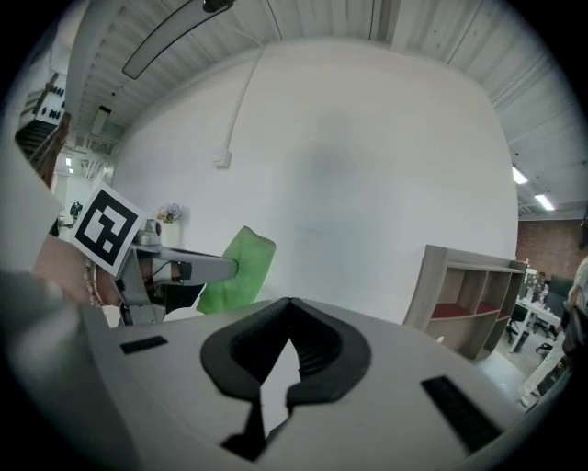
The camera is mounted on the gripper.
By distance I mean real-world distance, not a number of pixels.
As the crow flies, the point at (x=270, y=180) to the point at (x=221, y=228) is 34.4 cm.
The range from the camera to the point at (x=270, y=180) is 60.5 cm.
Measured point to point, the point at (x=313, y=131) and the point at (x=334, y=241) are 50.7 cm apart.
In camera coordinates, the point at (x=334, y=241) has a depth of 54.6 cm.
